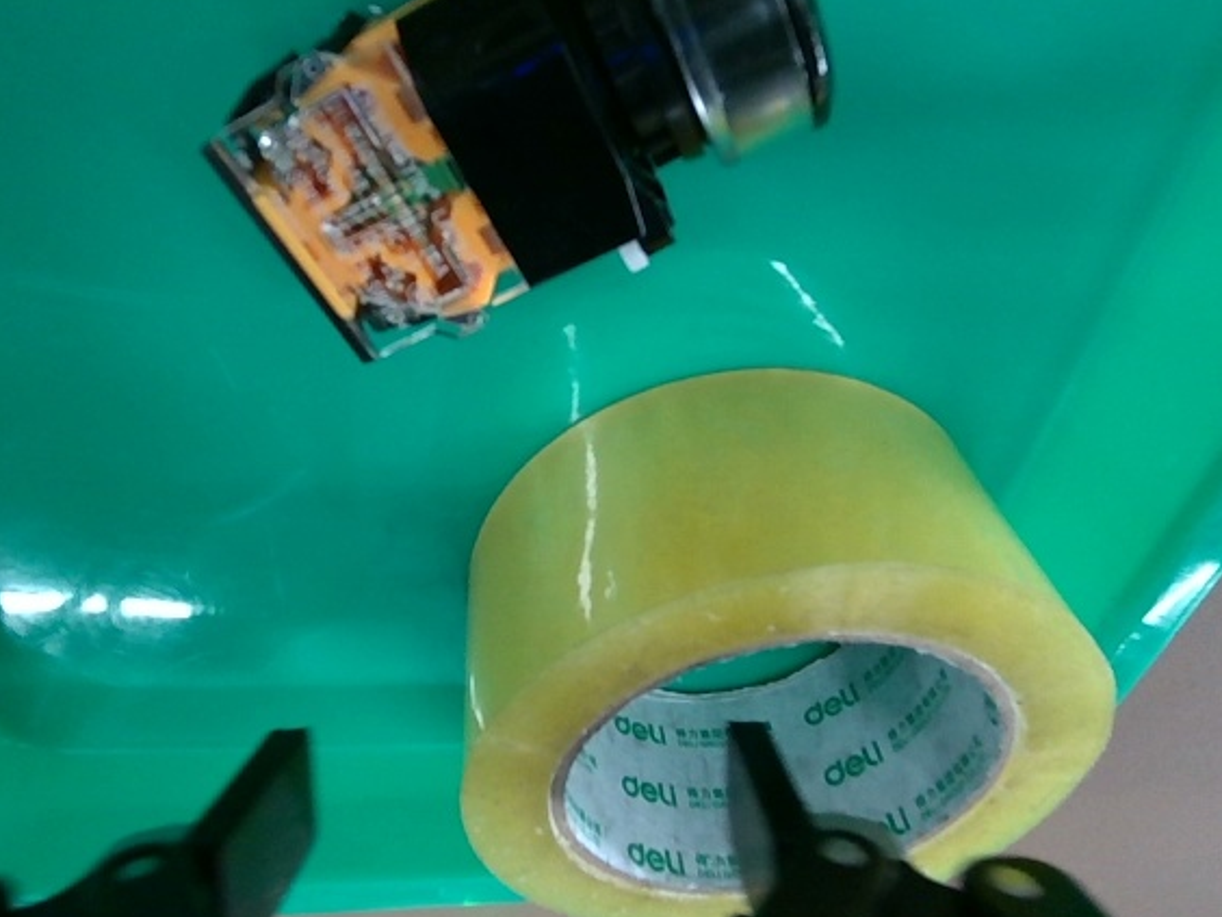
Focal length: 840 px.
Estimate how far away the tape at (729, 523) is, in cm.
13.1
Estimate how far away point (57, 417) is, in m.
0.141
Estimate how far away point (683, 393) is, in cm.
14.6
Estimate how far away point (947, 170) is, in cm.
12.7
